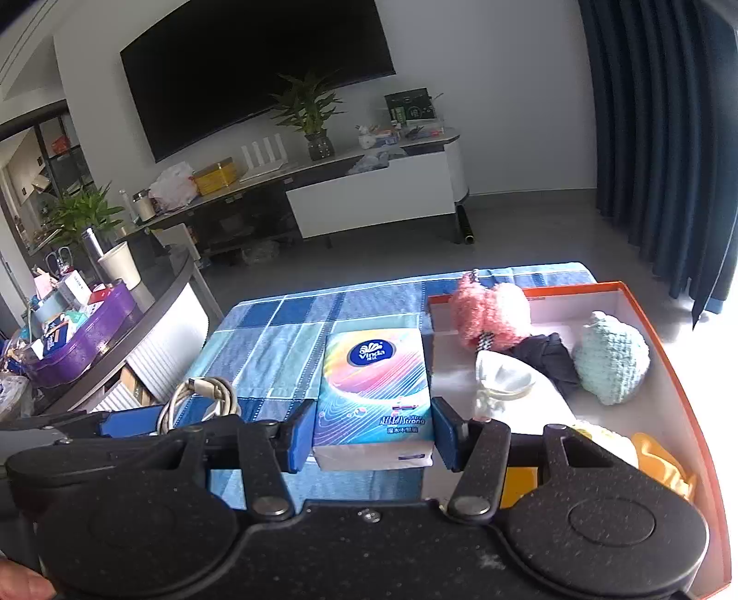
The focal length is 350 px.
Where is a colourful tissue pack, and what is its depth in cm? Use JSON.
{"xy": [372, 422], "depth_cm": 12.7}
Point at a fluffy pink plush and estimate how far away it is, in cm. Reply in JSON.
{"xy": [501, 311], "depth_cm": 29.2}
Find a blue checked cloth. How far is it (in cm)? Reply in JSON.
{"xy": [267, 346], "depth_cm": 45.5}
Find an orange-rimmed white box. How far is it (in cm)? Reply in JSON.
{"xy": [659, 411], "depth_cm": 21.3}
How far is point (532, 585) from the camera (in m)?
0.036
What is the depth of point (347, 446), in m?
0.122
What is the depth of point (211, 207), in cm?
142.1
